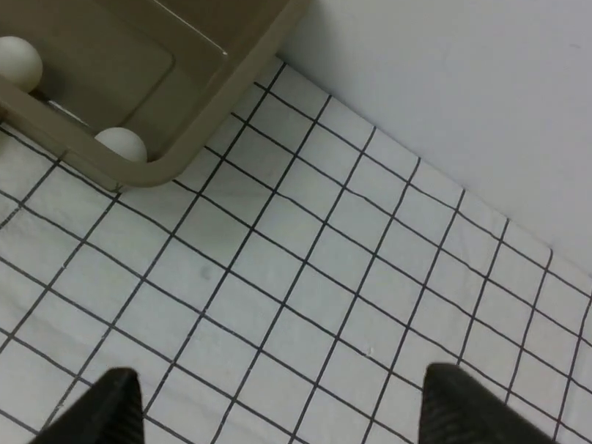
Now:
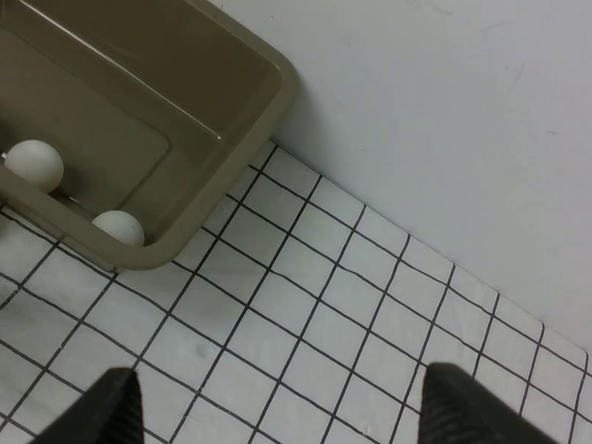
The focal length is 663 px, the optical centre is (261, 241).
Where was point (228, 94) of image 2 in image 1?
[234, 5]
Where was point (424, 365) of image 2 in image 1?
[429, 290]
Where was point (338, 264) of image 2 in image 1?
[345, 187]
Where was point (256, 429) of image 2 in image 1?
[260, 350]
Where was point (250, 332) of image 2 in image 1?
[254, 254]
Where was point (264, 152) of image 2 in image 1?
[271, 69]
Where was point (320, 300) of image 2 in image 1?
[326, 224]
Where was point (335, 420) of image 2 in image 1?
[338, 342]
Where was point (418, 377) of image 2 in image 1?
[423, 302]
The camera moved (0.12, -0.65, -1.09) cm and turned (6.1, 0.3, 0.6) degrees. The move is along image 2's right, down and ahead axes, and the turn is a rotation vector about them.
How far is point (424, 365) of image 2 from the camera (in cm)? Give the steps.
In image 1: (429, 290)
Lens distortion: small
Corrected for the turn = (429, 290) rotated by (-6.1, -0.3, -0.6) degrees = (428, 360)
Parallax in y = 360 - 365 = -5 px, too small to triangulate
Estimated depth ≈ 55.6 cm
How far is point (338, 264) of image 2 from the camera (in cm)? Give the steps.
In image 1: (345, 187)
Lens distortion: small
Corrected for the turn = (345, 187) rotated by (-6.1, -0.3, -0.6) degrees = (341, 257)
Parallax in y = 257 - 264 = -7 px, too small to triangulate
Estimated depth ≈ 57.2 cm
